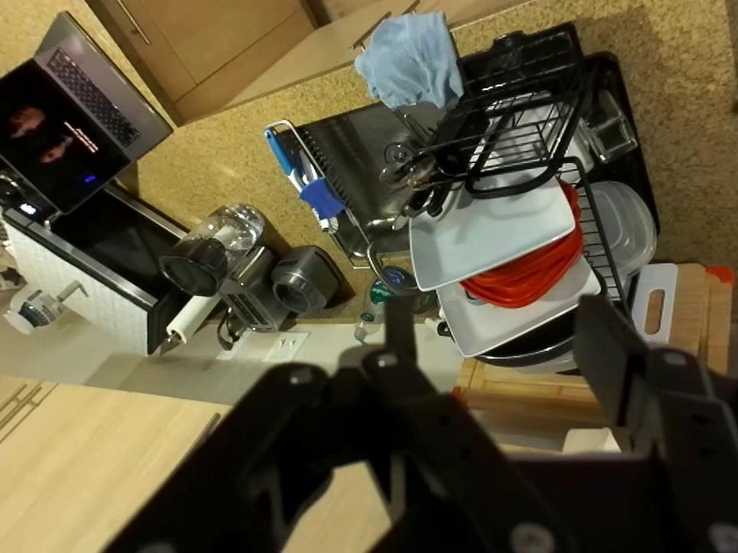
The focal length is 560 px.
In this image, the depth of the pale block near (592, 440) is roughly 0.232 m.
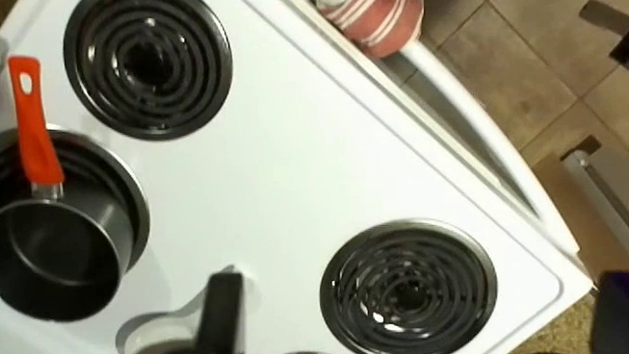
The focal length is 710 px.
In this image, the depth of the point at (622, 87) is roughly 1.766 m.
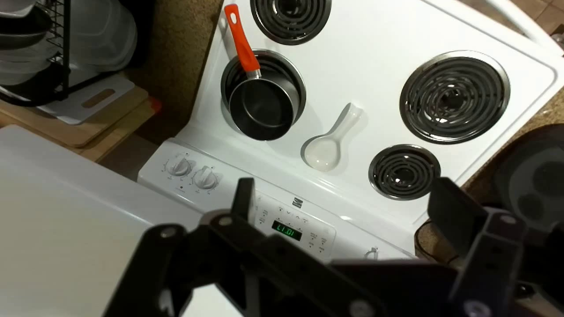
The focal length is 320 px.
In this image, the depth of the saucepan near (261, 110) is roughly 0.873 m.
